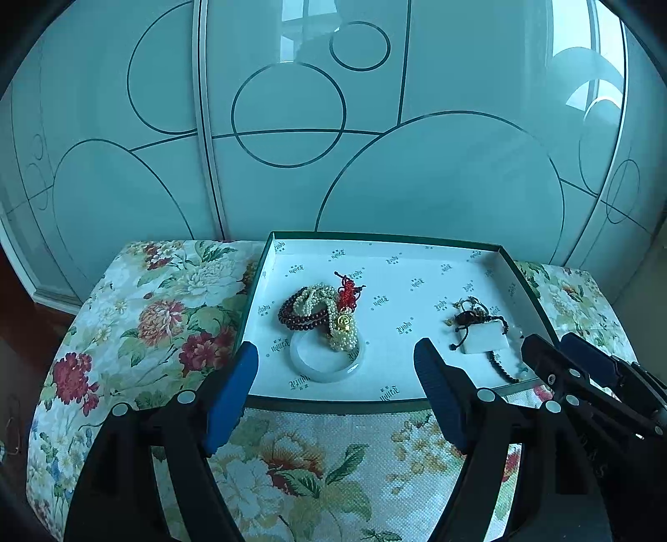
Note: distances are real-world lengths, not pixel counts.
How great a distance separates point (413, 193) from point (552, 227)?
0.315 meters

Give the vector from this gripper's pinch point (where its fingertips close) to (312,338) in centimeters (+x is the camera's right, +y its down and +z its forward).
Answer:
(-2.3, 2.3, 11.3)

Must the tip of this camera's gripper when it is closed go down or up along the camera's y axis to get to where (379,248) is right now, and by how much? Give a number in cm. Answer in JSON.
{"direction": "up", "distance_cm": 7.5}

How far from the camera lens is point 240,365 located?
0.316ft

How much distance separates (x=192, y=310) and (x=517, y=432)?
0.981 feet

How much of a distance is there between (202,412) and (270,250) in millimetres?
255

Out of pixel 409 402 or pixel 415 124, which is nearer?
pixel 409 402

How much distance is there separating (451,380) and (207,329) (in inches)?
9.51

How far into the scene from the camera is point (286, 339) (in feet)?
0.791

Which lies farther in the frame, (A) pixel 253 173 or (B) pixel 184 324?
(A) pixel 253 173

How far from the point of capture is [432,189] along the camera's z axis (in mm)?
339

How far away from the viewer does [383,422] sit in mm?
186

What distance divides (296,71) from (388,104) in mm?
121

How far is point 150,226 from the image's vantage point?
382 mm

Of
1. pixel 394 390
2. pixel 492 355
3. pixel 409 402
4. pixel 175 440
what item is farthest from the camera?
pixel 492 355

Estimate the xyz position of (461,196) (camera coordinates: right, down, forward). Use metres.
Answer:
(0.190, -0.126, 0.342)

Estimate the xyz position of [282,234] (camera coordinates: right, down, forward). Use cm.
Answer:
(-6.8, -5.6, 31.6)

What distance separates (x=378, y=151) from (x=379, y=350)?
250 mm

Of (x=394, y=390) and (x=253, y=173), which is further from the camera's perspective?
(x=253, y=173)

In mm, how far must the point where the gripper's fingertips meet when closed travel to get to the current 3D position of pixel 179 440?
91

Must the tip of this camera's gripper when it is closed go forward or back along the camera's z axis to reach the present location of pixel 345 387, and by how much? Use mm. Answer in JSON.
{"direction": "forward", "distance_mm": 78}

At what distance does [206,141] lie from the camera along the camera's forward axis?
287 millimetres

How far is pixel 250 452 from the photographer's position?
0.160 m

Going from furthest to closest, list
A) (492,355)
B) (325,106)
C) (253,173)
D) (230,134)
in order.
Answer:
(253,173), (230,134), (325,106), (492,355)

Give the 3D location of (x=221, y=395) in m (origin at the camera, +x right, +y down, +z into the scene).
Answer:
(-0.041, 0.041, 0.077)

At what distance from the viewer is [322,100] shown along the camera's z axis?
0.261m

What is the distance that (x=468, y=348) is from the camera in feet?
0.772
